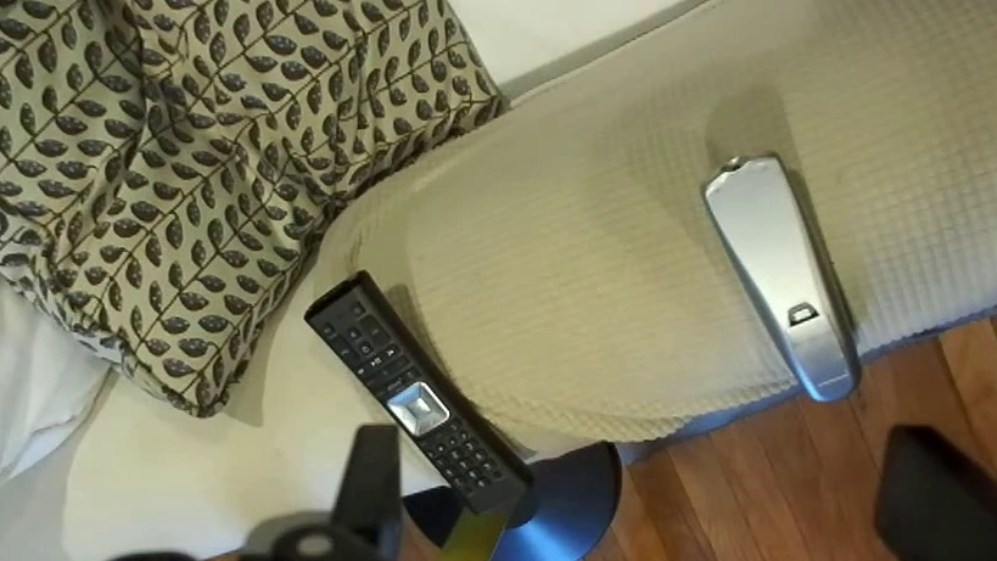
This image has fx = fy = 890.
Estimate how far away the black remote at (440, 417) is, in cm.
61.9
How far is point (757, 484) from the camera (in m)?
1.25
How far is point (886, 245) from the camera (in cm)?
50.9
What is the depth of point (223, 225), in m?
0.63
